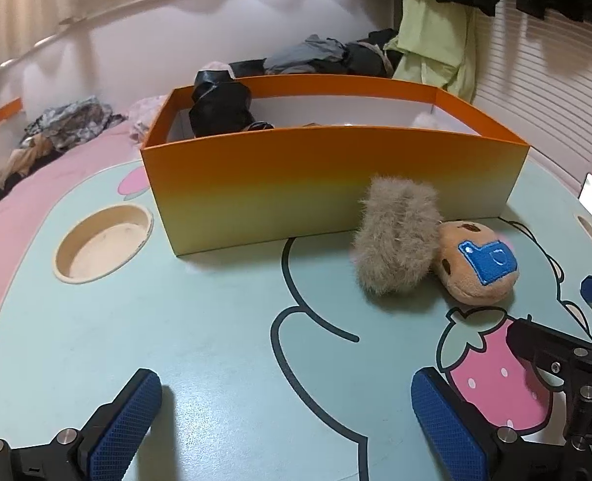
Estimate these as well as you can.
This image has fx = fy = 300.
What's the z-distance of pixel column 73, row 138 from the camera, in mm? A rough figure will do. -> 1001
When you look at this photo, can you tell me which of the two, pixel column 421, row 186 or pixel column 164, row 414, is positioned farther away from the camera that took it? -> pixel column 421, row 186
Does the gap between the lens and pixel column 209, row 108 exceed 400 millimetres? -> no
